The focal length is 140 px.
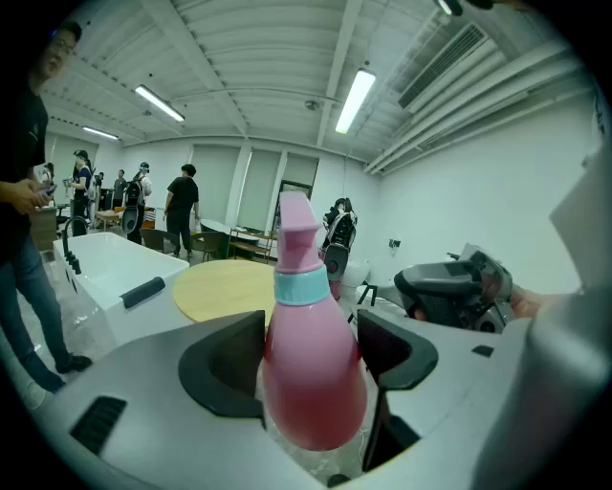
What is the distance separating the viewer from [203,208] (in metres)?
2.922

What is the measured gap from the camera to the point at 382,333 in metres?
0.064

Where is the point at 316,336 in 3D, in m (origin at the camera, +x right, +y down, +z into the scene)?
(0.004, 0.048, 0.066)

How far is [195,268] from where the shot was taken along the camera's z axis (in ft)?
1.955

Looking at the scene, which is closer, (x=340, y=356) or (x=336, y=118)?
(x=340, y=356)

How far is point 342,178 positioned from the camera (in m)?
2.947

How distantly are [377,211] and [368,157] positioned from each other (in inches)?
46.08

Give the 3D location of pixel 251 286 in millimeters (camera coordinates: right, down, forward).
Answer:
(-255, 193, 599)

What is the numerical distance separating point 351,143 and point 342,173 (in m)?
0.672

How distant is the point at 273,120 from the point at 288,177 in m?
1.223

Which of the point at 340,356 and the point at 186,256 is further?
the point at 186,256

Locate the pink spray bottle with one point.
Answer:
(314, 382)

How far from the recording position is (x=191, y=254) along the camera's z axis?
219.6cm

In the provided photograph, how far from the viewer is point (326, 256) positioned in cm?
181.3

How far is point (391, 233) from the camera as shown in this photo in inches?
90.22

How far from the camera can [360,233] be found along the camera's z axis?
3054mm

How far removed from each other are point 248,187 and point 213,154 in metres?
1.246

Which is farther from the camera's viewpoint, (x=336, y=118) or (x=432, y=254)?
(x=336, y=118)
